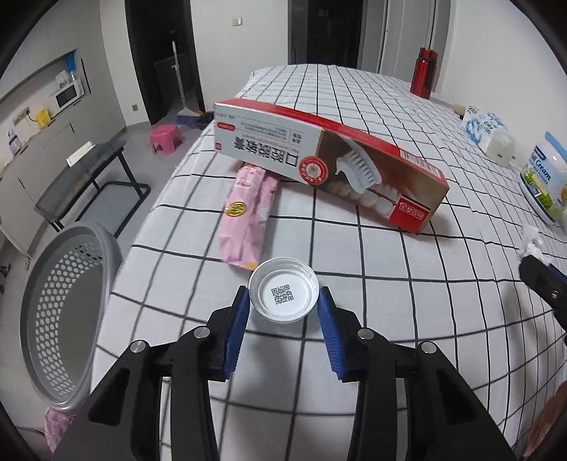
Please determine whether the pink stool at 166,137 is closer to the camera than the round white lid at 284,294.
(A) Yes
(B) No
(B)
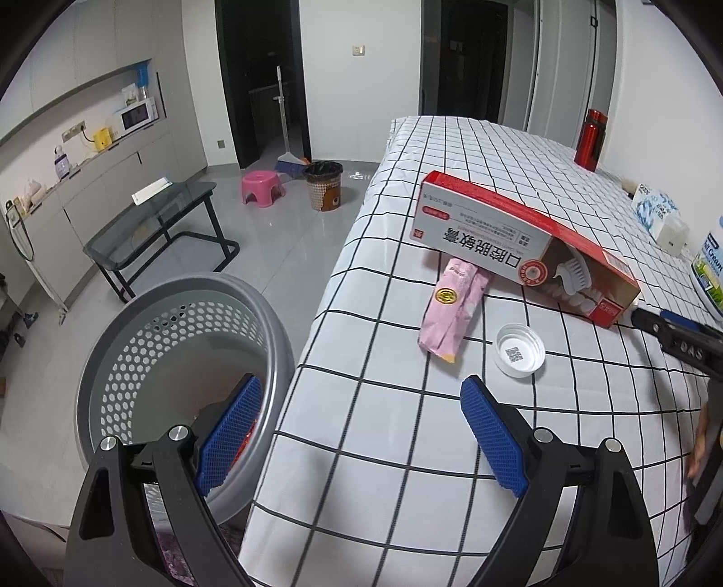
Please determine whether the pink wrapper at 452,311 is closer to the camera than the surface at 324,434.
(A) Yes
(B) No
(B)
